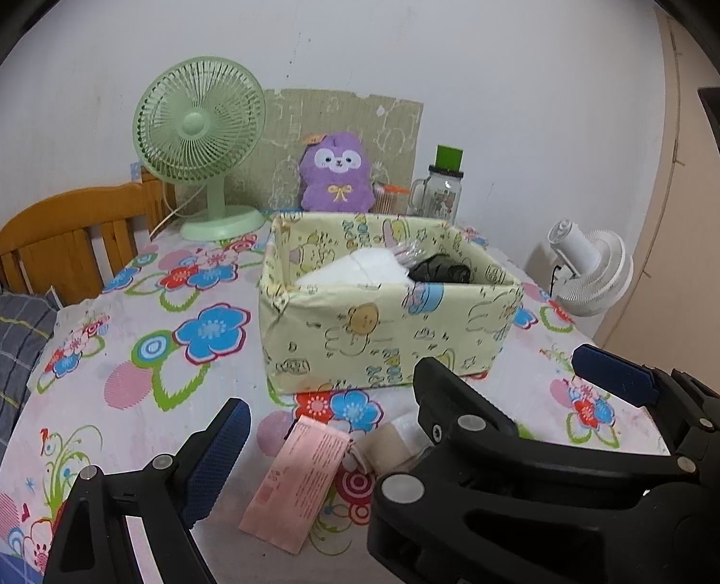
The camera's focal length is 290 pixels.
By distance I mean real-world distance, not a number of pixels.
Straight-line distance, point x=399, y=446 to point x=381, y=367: 6.1 centimetres.
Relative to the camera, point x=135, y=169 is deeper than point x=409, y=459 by 33.0 centimetres.
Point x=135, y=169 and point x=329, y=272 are 63.5 centimetres apart.
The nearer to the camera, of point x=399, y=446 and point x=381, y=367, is point x=399, y=446.
